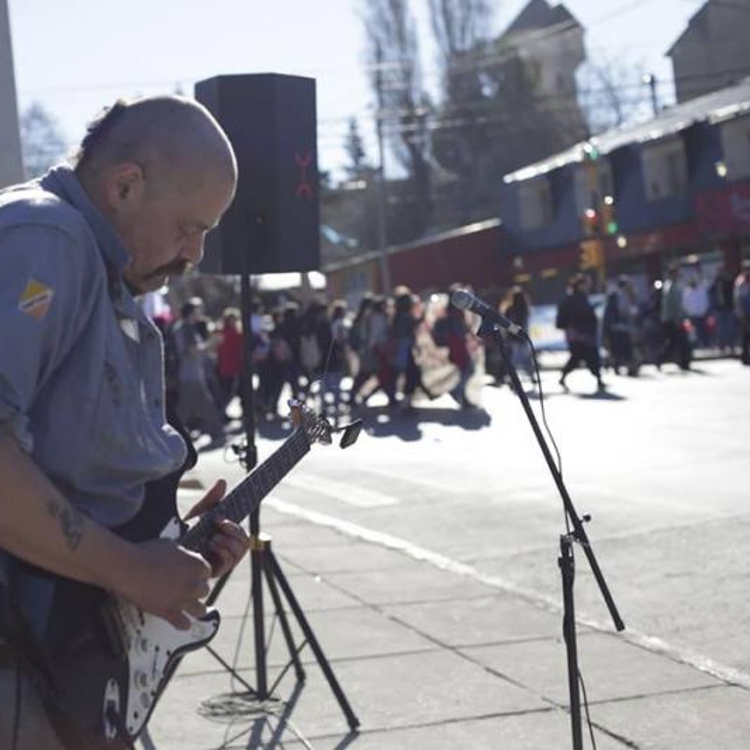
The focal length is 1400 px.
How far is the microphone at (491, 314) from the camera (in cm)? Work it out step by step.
Opposite edges: (450, 288), (523, 336)
Real span across the line of sight ≈ 25.1 cm
Span in pixels = sqrt((523 - 450)^2 + (336 - 288)^2) = 87 px
Depth = focal length * real span / span in pixels = 1400 * 25.1 / 87 = 403.9 cm
